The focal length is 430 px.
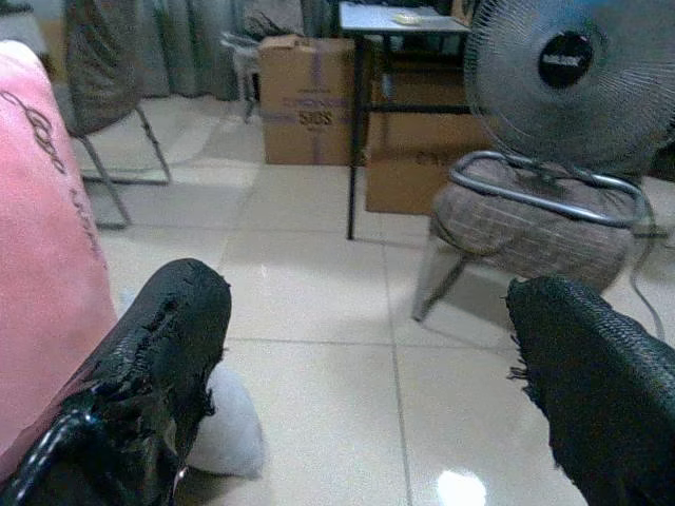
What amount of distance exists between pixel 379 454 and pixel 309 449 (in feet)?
0.490

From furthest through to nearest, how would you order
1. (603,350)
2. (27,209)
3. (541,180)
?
(541,180) → (27,209) → (603,350)

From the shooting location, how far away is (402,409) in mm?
1002

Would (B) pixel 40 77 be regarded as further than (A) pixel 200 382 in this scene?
Yes

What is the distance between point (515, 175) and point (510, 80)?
0.246 metres

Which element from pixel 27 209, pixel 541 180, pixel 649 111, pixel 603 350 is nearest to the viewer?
pixel 603 350

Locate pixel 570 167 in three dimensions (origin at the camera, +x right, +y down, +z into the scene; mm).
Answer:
(569, -201, 1040)

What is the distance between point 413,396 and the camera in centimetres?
103.1

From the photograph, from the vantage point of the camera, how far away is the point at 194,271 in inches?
3.64

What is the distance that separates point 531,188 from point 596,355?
1023mm

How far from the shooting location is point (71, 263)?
347mm

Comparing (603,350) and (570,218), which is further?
(570,218)

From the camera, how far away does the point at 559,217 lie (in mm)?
885

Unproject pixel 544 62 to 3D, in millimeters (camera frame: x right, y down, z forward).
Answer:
(408, -366, 836)

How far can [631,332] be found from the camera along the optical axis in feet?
0.232

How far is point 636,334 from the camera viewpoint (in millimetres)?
70

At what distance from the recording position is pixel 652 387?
63mm

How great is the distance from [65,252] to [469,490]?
2.792 feet

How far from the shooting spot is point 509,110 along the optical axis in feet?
3.031

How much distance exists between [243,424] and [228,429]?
0.052m

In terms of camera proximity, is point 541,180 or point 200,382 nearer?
point 200,382

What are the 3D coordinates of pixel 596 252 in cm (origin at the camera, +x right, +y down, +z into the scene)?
(50.3, 0.5, 82.7)

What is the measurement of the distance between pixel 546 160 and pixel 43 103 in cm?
100.9
